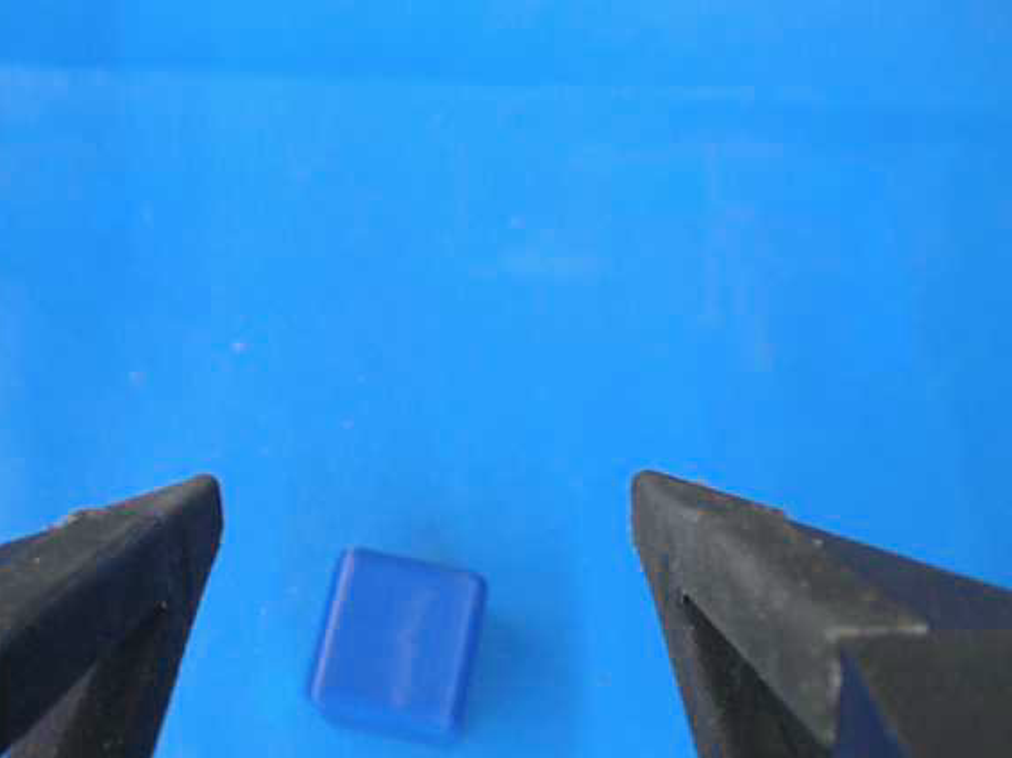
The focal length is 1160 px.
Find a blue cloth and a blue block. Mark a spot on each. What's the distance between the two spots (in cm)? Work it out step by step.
Blue cloth: pixel (458, 233), depth ≈ 36.4 cm
Blue block: pixel (399, 642), depth ≈ 28.8 cm
Difference in the image plane ≈ 11.6 cm
Depth difference = 36.4 − 28.8 = 7.6 cm
Distance = √(difference in the image plane² + depth difference²) = √(11.6² + 7.6²) = 13.9 cm
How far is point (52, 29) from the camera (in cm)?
38.5
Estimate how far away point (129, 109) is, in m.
0.38
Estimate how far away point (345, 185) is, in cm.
36.9
